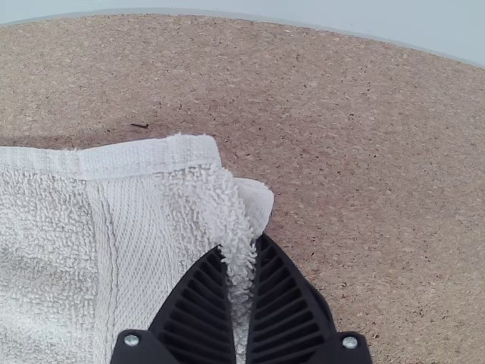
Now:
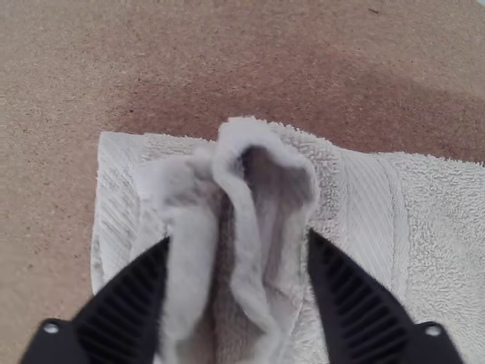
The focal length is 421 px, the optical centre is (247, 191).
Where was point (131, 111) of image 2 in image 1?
out of view
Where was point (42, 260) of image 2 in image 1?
out of view
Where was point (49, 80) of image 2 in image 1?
out of view
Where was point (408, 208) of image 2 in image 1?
out of view
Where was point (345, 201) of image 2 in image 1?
out of view
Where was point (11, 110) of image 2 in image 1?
out of view
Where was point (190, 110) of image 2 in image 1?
out of view
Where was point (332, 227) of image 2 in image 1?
out of view
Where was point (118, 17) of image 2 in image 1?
out of view
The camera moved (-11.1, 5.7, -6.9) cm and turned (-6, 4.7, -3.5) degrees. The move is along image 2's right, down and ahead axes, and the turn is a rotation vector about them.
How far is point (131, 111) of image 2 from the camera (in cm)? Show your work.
Same point in image 1: out of view, so can't triangulate
Estimated depth ~ 17.6 cm
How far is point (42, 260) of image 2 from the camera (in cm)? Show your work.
Same point in image 1: out of view, so can't triangulate
Estimated depth ~ 16.9 cm
